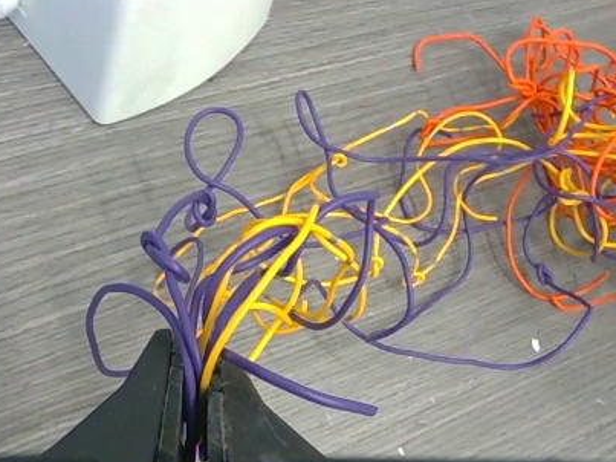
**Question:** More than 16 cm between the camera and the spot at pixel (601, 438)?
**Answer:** yes

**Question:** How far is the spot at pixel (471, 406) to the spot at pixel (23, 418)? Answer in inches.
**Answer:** 6.8 in

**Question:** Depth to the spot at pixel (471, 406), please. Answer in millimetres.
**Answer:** 273 mm

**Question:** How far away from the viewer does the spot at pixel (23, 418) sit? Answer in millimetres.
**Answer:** 204 mm

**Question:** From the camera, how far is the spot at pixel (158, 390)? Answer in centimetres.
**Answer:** 10.5 cm

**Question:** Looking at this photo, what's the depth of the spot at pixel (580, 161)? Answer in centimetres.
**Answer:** 30.7 cm

